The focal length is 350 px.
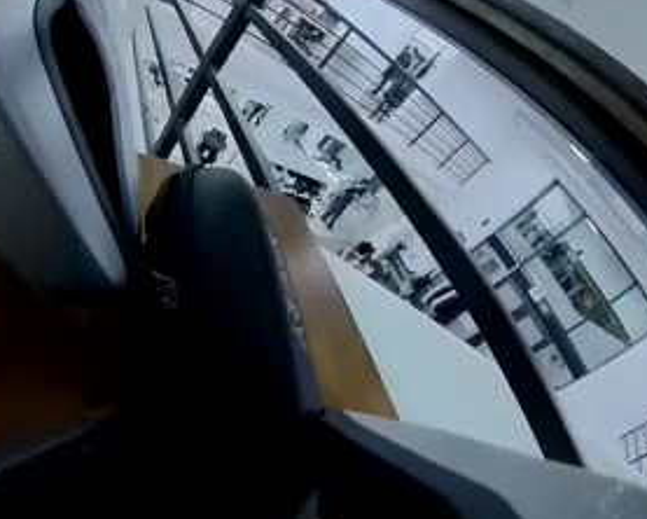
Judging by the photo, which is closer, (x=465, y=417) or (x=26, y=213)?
(x=26, y=213)

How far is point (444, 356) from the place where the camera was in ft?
5.881

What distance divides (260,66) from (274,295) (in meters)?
4.508

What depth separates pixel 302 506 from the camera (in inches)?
3.46

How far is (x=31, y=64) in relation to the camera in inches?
2.02

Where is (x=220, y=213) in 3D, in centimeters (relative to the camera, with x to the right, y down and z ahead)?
(-3.4, -1.5, 11.5)

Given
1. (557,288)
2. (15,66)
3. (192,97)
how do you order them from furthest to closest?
(557,288) > (192,97) > (15,66)

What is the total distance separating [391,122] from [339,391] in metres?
5.040

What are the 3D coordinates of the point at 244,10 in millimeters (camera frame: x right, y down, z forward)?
(-154, -563, 676)

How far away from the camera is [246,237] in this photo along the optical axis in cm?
11.5

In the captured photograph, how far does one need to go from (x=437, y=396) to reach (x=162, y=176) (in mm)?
1835

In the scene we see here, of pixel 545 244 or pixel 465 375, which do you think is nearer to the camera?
pixel 465 375

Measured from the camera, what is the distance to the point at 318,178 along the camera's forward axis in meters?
5.064

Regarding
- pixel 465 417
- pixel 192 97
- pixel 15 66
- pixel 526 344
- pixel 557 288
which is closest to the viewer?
pixel 15 66

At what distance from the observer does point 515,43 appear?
305 mm

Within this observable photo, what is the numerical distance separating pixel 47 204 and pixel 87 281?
2.7cm

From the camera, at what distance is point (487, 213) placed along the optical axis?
5495 mm

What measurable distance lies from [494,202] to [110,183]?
6028 millimetres

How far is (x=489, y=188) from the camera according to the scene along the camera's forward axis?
5357 millimetres

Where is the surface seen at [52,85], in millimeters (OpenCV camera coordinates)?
(-60, -40, 60)

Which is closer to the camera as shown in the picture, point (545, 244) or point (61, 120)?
point (61, 120)

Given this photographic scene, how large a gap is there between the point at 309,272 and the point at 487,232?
19.459ft

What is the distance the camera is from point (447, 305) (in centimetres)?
573.6
